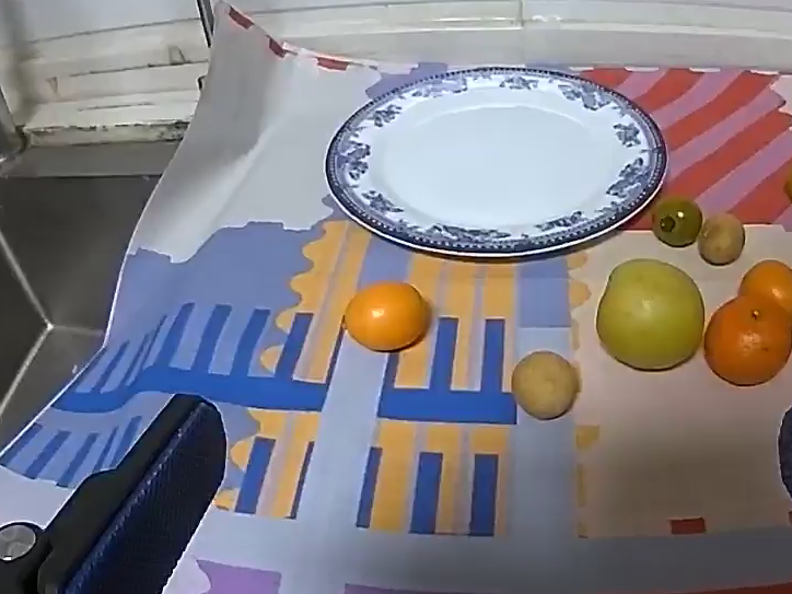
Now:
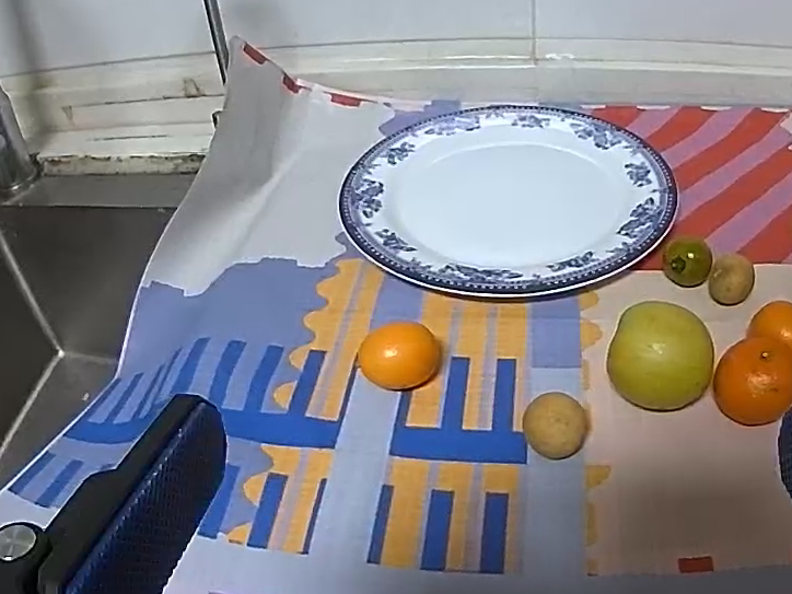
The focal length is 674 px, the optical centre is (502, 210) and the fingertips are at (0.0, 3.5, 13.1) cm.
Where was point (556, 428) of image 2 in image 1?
[545, 387]
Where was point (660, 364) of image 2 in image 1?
[650, 323]
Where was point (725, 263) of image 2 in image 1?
[715, 222]
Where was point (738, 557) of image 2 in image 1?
[730, 518]
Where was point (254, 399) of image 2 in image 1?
[240, 363]
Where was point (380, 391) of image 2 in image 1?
[367, 352]
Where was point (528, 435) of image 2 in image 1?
[517, 396]
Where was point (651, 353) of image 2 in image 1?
[641, 312]
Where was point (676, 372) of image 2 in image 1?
[666, 331]
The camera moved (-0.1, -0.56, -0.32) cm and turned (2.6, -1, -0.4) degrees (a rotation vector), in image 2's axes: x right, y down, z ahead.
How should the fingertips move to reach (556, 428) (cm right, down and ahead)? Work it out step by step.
Same point in image 1: (545, 387)
Lens distortion: small
Without the rotation = (545, 387) rotated by (-2.6, 1, 0.4) degrees = (556, 421)
Disparity in y = 421 - 428 = -7 px, too small to triangulate
Estimated depth ≈ 27.5 cm
Right of the camera ≈ 2.3 cm
Down from the camera ≈ 9.2 cm
Offset = (right, down, depth) - fingertips = (2.3, 9.2, 27.5) - (0.0, 3.5, 13.1) = (2.3, 5.7, 14.4) cm
Between the fingers? no
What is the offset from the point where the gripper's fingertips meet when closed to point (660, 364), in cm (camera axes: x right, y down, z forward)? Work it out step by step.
Same point in image 1: (650, 323)
Lens distortion: small
Without the rotation = (650, 323) rotated by (-2.6, 1, 0.4) degrees = (663, 356)
Disparity in y = 356 - 364 = -8 px, too small to triangulate
Estimated depth ≈ 28.2 cm
Right of the camera ≈ 6.8 cm
Down from the camera ≈ 6.7 cm
Offset = (right, down, depth) - fingertips = (6.8, 6.7, 28.2) - (0.0, 3.5, 13.1) = (6.8, 3.2, 15.1) cm
Between the fingers? no
